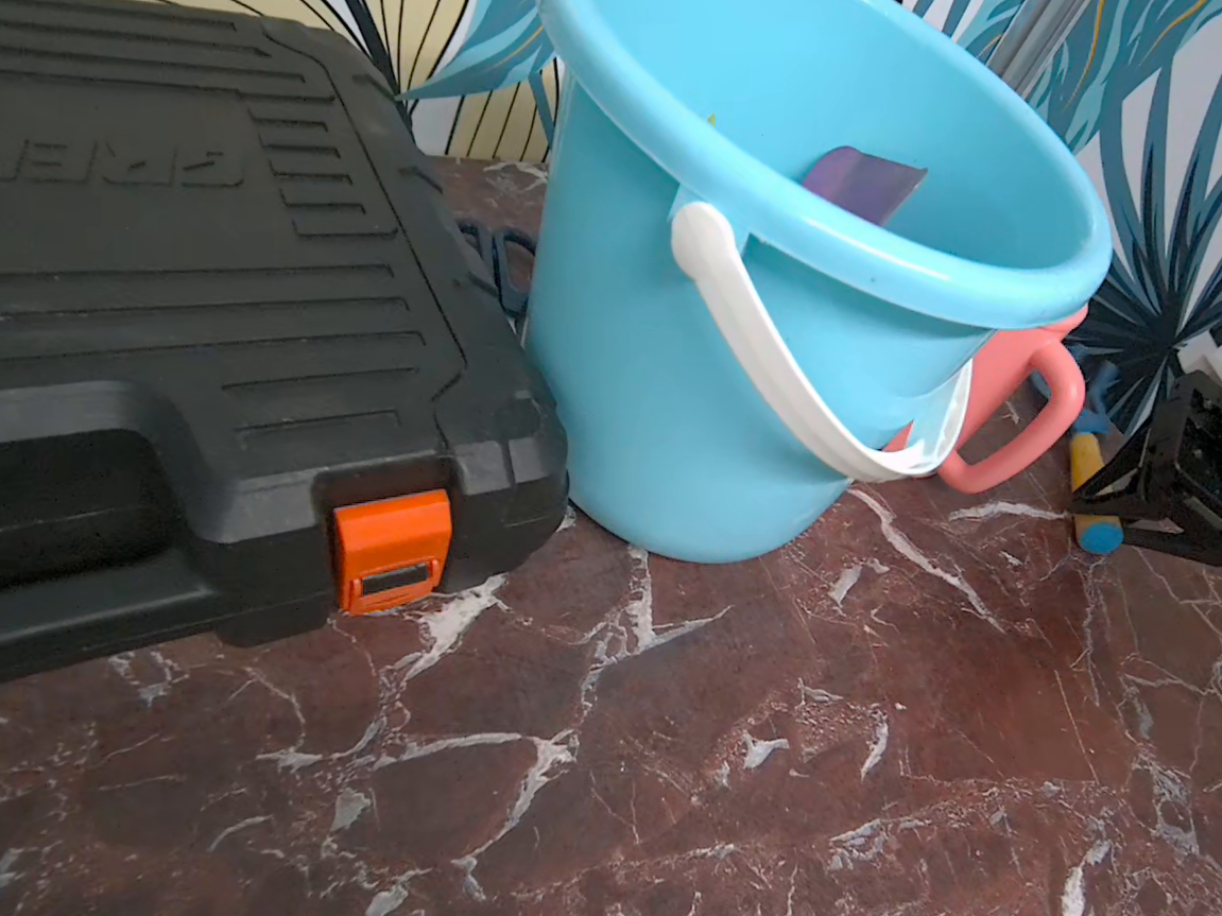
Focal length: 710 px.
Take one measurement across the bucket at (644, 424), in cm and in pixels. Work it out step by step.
Physical size ≈ 19.8 cm
Edge pixels: (540, 239), (1109, 254)
Size in the image = √((1109 - 540)² + (254 - 239)²) = 569 px
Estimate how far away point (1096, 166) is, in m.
0.627
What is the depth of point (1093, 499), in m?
0.459
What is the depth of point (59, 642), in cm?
19.9
